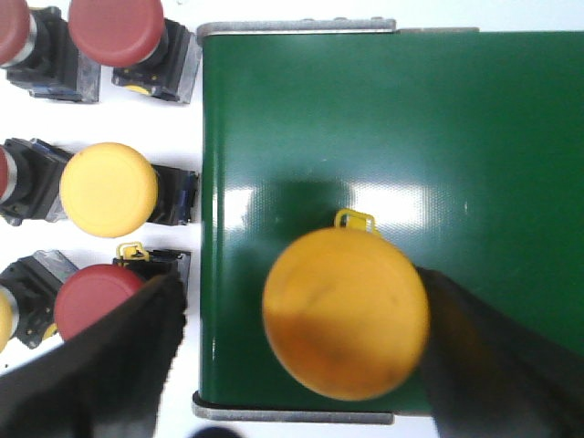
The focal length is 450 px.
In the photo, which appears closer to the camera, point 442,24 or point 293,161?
point 293,161

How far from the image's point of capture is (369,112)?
0.591 ft

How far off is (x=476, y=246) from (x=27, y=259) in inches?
8.36

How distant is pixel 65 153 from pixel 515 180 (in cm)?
21.8

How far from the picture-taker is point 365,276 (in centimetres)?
10.8

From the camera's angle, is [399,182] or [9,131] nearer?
[399,182]

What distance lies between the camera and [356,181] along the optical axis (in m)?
0.180

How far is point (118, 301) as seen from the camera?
0.177m

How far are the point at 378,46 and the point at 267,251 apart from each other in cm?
9.4

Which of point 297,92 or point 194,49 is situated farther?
point 194,49

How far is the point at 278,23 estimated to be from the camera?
0.180 metres

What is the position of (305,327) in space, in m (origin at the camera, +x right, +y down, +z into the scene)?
(0.003, 0.031, 0.108)

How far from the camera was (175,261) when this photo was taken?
227 mm

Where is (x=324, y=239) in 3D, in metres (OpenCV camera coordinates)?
(0.008, 0.011, 0.116)

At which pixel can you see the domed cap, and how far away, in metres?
(346,313), 0.107 metres

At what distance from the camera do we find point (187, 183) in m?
0.227

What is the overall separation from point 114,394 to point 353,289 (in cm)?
5.5

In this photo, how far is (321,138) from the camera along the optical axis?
181mm
